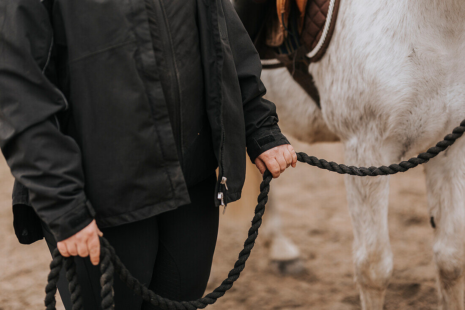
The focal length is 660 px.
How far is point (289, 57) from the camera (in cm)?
194.5
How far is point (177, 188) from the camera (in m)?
1.314
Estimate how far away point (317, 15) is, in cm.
175.0
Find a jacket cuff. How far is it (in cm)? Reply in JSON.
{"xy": [72, 221], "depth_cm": 121.8}
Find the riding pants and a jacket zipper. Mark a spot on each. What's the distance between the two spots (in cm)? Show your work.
Riding pants: pixel (155, 254), depth ≈ 139.5 cm
Jacket zipper: pixel (222, 170), depth ≈ 136.1 cm
Difference in the image plane ≈ 22.9 cm
Depth difference = 139.5 - 136.1 = 3.4 cm
Straight-line distance = √(difference in the image plane² + depth difference²) = √(22.9² + 3.4²) = 23.2 cm
